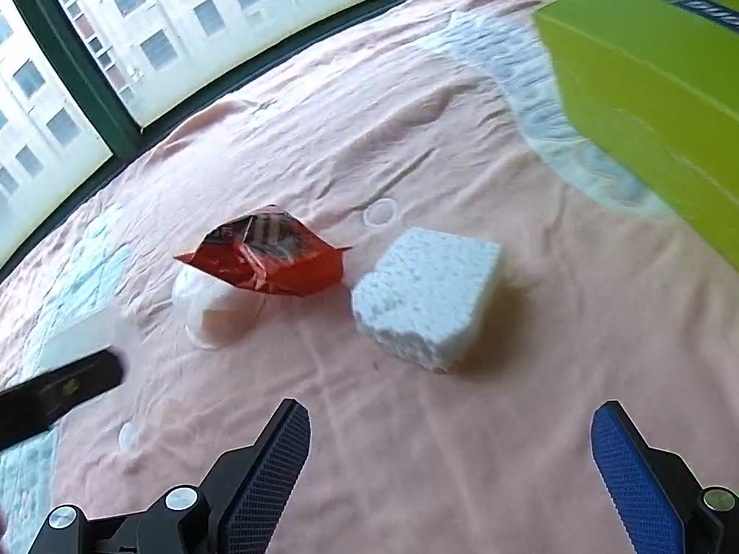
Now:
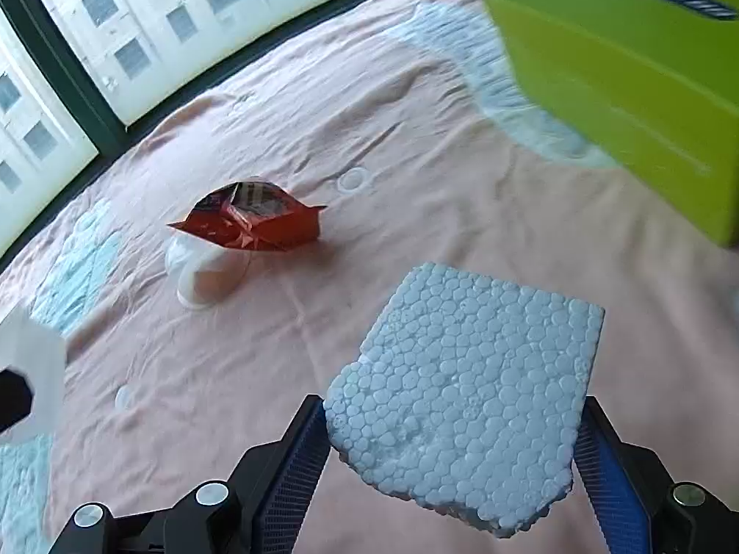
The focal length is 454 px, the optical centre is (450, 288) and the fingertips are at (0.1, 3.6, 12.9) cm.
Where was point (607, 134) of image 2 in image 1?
[668, 182]
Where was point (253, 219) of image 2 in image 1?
[267, 263]
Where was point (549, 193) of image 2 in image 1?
[603, 248]
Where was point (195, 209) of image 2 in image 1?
[205, 241]
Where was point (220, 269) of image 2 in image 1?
[232, 307]
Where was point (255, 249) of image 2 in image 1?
[270, 292]
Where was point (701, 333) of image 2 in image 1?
out of view
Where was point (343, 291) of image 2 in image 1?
[369, 348]
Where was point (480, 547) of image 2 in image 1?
out of view
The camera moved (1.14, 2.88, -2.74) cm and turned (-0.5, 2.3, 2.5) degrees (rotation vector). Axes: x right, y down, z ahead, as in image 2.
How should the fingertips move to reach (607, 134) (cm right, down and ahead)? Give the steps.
In image 1: (668, 182)
Lens distortion: too large to triangulate
Depth ≈ 24.3 cm
Right of the camera ≈ 9.2 cm
Down from the camera ≈ -9.0 cm
Offset = (right, down, depth) − fingertips = (9.2, -9.0, 24.3) − (0.1, 3.6, 12.9) = (9.1, -12.6, 11.4) cm
Between the fingers? no
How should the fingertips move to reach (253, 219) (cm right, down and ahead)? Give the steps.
In image 1: (267, 263)
Lens distortion: too large to triangulate
Depth ≈ 23.7 cm
Right of the camera ≈ -11.2 cm
Down from the camera ≈ -3.9 cm
Offset = (right, down, depth) − fingertips = (-11.2, -3.9, 23.7) − (0.1, 3.6, 12.9) = (-11.3, -7.5, 10.8) cm
Between the fingers? no
